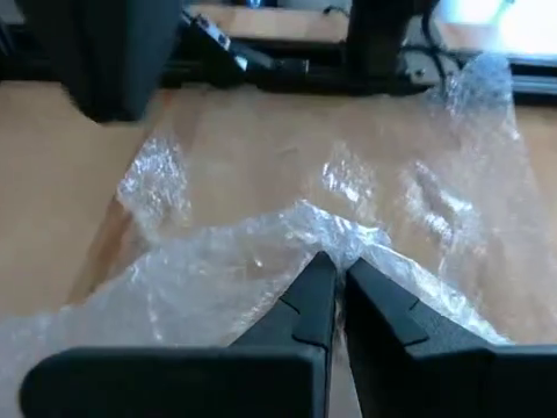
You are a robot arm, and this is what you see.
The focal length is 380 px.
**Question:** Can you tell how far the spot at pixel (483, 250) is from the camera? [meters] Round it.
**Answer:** The spot at pixel (483, 250) sits about 0.22 m away.

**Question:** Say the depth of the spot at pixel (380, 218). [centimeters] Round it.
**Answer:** About 24 cm from the camera.

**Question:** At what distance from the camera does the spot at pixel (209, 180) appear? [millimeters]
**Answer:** I'd say 268 mm.

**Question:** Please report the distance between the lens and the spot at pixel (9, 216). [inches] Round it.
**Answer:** It's about 9 in away.

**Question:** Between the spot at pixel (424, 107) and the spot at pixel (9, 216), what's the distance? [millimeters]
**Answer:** Around 311 mm, point to point.

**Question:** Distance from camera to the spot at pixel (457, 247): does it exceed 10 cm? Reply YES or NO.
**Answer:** YES

